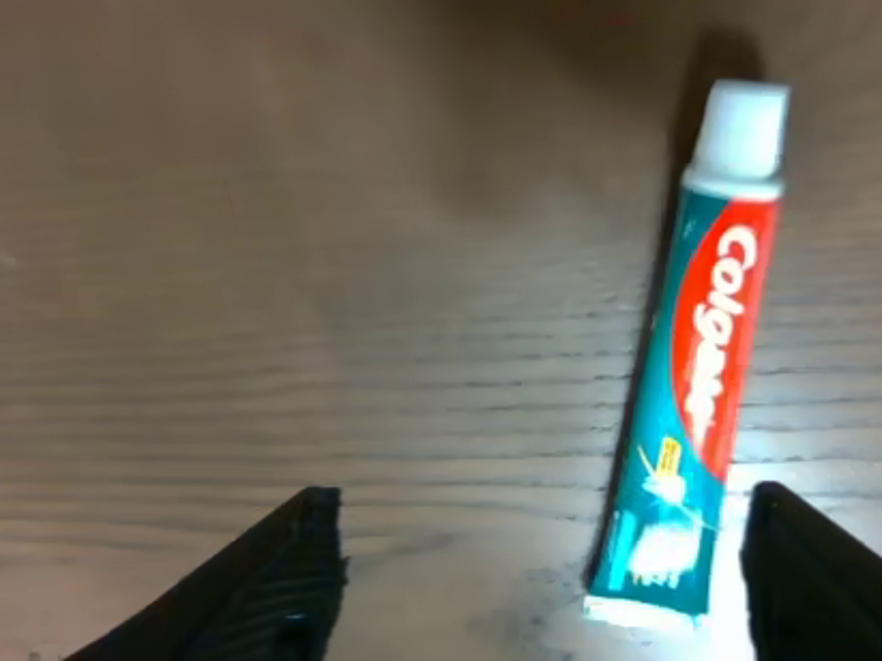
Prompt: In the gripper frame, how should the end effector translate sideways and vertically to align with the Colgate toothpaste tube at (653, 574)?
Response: right by 3.3cm and down by 7.5cm

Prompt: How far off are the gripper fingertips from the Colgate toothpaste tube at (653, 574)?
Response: 10.0cm

